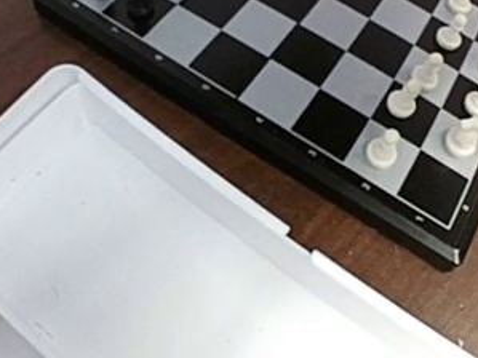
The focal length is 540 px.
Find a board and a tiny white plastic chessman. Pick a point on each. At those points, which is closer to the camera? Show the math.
Board: pixel (314, 10), depth ~ 31.6 cm
Tiny white plastic chessman: pixel (403, 98), depth ~ 28.0 cm
Depths: 28.0 < 31.6
Closer: tiny white plastic chessman
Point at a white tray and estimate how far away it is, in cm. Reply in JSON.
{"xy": [119, 261], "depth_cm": 23.9}
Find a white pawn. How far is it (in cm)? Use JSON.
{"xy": [450, 37], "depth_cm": 31.3}
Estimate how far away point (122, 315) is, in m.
0.227
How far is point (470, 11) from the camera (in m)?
0.337
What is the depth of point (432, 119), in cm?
28.8
